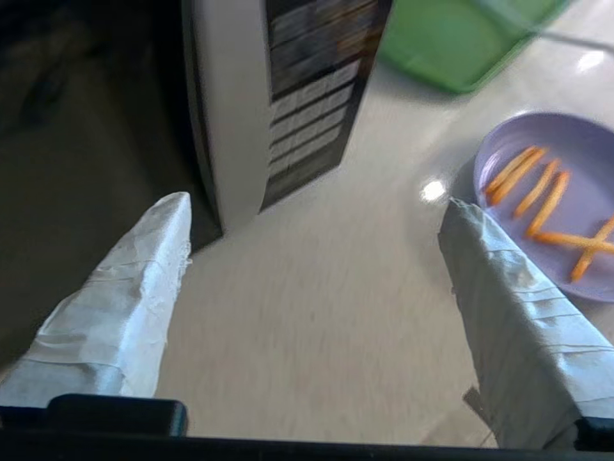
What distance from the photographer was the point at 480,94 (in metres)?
0.463

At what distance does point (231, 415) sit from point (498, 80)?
1.462 feet

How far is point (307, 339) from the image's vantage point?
30.0 centimetres

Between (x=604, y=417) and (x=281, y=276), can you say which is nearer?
(x=604, y=417)

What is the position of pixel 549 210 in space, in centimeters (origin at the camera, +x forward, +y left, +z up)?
(40.6, -23.0, 1.9)

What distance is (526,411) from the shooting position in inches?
3.19

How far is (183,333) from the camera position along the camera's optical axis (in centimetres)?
28.9

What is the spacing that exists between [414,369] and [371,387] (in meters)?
0.035

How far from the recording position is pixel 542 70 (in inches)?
19.64

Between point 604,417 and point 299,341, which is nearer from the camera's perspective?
point 604,417

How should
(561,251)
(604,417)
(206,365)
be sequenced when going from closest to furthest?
(604,417), (206,365), (561,251)

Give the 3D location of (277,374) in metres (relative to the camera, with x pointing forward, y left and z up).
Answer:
(0.288, 0.021, -0.101)

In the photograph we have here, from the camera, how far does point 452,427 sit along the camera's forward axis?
29.8cm

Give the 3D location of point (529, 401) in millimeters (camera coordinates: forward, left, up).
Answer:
(80, -42, -33)

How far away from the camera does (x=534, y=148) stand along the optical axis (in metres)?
0.443

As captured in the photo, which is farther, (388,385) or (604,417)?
(388,385)

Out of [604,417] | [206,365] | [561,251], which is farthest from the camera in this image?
[561,251]

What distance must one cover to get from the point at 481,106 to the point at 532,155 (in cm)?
7.3

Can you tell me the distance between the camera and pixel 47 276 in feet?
0.744

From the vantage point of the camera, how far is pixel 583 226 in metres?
0.413

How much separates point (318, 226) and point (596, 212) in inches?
11.42

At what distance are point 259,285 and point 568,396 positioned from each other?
0.827 ft

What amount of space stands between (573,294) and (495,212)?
3.74 inches
